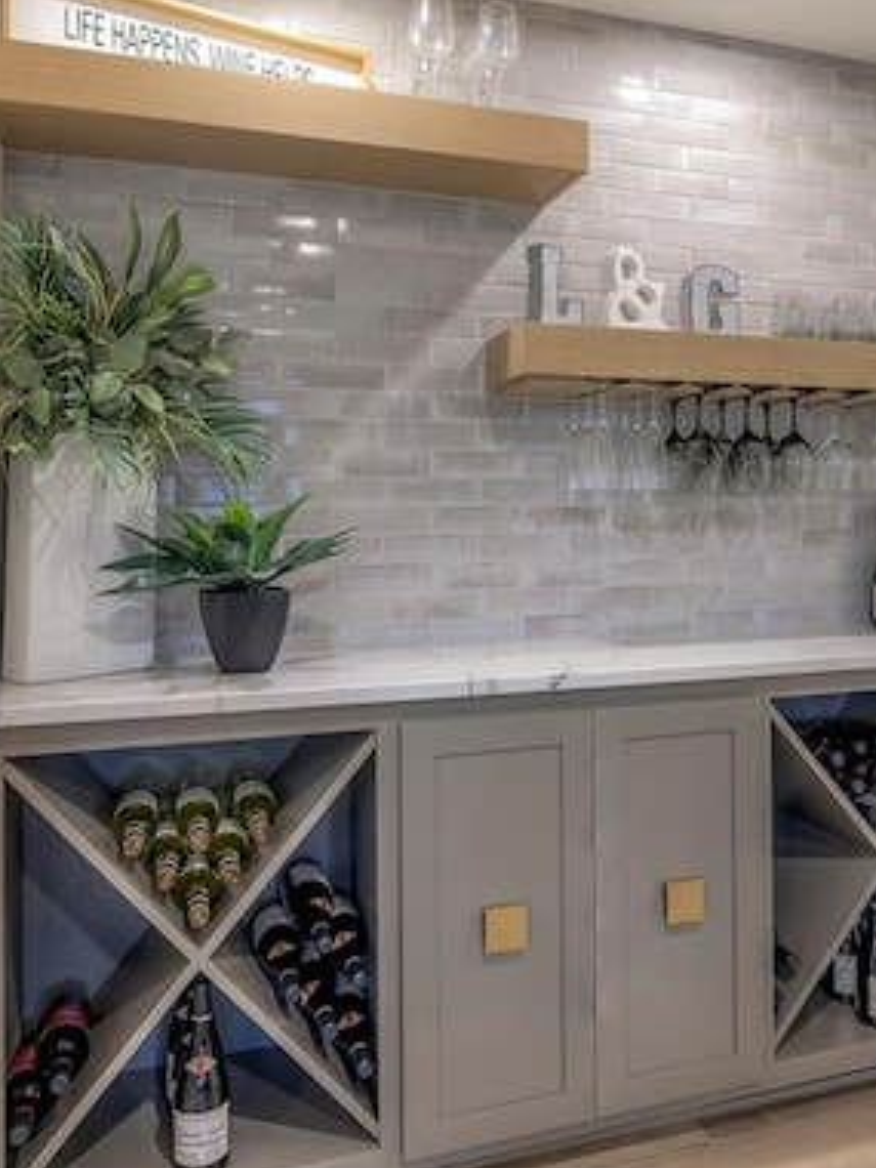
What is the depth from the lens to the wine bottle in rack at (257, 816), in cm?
170.9
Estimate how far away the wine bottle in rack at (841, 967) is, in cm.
218.4
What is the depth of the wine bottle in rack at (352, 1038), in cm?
171.3
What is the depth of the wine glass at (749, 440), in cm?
234.4
